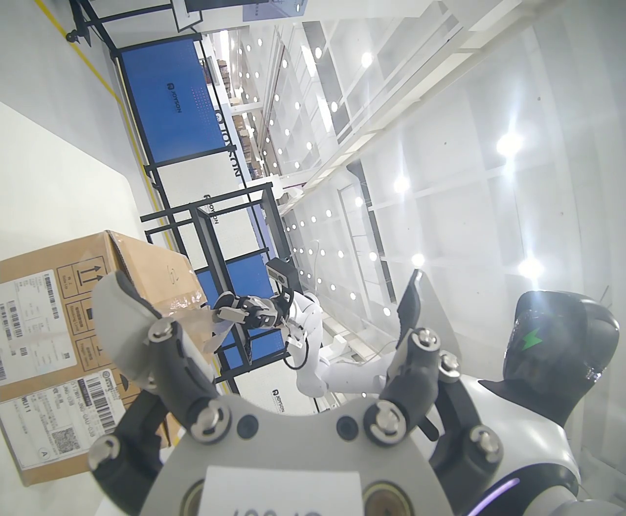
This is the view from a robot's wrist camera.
Q: How much deeper does point [362, 218] sit in the image than point [51, 317] in cm? Answer in a sentence.
A: Taking point [51, 317] as the reference, point [362, 218] is farther away by 558 centimetres.
Q: Verify: point [59, 258] has smaller depth from the camera than point [432, 248].
A: Yes.
Q: Give me the depth of point [145, 45]. In cm, please. Answer in a sentence.
A: Along the camera's viewing axis, point [145, 45] is 257 centimetres out.
Q: Let me know the depth of point [57, 327]. In cm, please. Answer in a sentence.
A: Point [57, 327] is at a depth of 22 centimetres.
Q: what depth is point [278, 142] at
In cm, please. Answer in a sentence.
A: In camera coordinates, point [278, 142] has a depth of 636 centimetres.
Q: If you stretched a string from point [59, 258] straight to point [51, 317], how long would it be in cm? Answer in a sentence.
A: The straight-line distance between point [59, 258] and point [51, 317] is 6 centimetres.
Q: How far do you reckon point [432, 248] is from point [57, 327] in cm? Answer in a sentence.
A: The vector from point [432, 248] to point [57, 327] has a length of 537 centimetres.
Q: what's the real distance point [362, 218] to point [145, 45]
In cm, please. Tell me briefly.
A: Straight-line distance, point [362, 218] to point [145, 45]: 494 centimetres.
